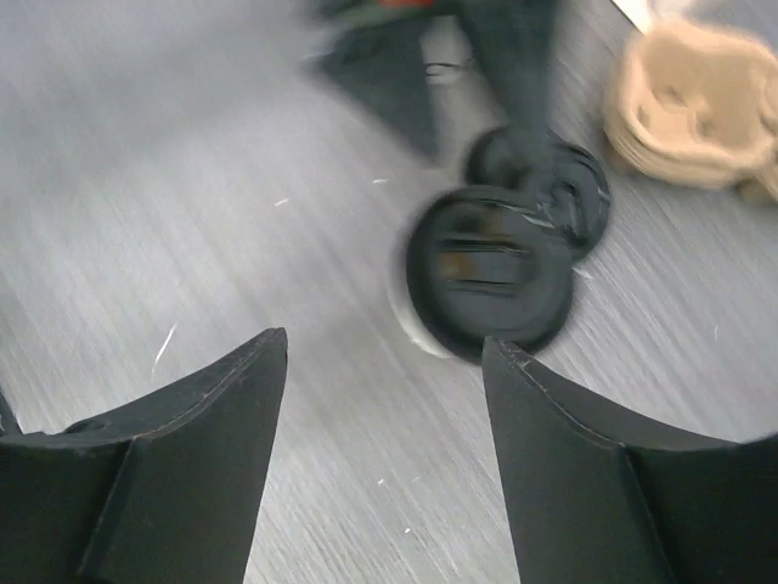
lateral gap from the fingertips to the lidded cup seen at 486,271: 46 millimetres right
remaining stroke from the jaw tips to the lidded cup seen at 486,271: 63 millimetres
